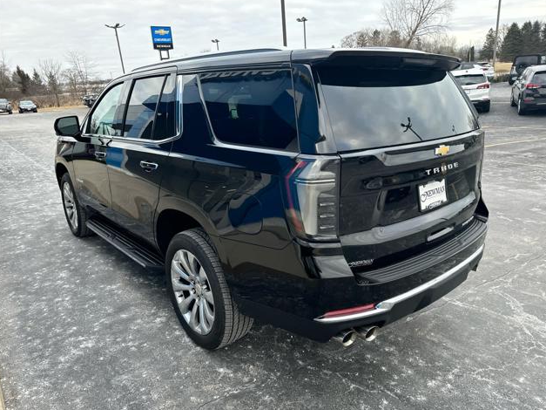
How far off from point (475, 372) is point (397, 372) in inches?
18.3

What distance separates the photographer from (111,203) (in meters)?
3.89

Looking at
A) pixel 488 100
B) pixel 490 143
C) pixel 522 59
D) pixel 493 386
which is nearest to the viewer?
pixel 493 386

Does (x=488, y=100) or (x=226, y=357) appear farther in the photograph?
(x=488, y=100)

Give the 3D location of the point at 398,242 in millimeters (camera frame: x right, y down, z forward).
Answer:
(660, 195, 2240)

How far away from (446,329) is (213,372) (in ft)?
5.36

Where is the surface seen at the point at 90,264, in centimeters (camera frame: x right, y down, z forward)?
(-187, 61, 436)

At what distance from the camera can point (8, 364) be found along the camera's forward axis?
2771 millimetres

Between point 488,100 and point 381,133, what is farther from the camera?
point 488,100

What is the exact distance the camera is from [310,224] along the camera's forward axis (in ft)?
6.53

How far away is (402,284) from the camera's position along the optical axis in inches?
86.9

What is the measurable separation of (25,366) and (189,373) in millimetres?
1077

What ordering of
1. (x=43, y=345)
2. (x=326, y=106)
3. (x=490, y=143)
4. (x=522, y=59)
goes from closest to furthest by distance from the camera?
(x=326, y=106) → (x=43, y=345) → (x=490, y=143) → (x=522, y=59)

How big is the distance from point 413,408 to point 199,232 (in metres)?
1.58

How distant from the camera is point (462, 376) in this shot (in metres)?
2.52

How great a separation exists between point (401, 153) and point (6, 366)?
9.07 feet

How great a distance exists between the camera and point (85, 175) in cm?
437

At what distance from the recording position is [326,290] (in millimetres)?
2042

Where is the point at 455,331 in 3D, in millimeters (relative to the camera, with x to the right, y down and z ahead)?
(1276, 878, 2973)

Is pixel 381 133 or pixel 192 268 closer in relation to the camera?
pixel 381 133

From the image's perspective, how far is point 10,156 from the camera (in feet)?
41.8

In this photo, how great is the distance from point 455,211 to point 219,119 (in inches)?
60.2

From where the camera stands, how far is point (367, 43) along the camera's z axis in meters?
43.9
